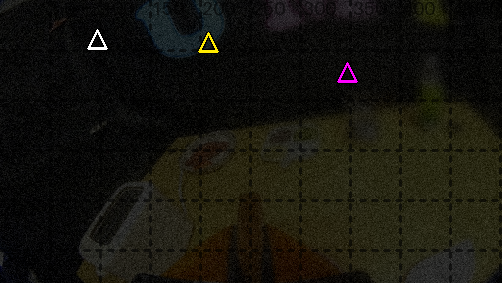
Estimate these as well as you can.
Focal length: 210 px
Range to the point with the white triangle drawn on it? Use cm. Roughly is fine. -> 62
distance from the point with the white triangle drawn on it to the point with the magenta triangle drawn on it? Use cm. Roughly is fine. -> 102
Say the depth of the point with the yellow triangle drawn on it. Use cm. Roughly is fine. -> 58
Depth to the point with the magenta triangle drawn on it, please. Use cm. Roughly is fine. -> 55
